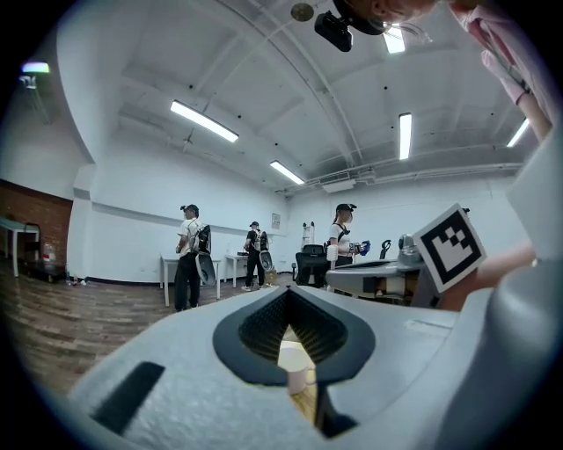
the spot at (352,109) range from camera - 182cm.
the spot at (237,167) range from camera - 339cm.
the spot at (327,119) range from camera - 200cm.
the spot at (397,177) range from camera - 259cm.
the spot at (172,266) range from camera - 229cm.
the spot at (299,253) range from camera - 193cm.
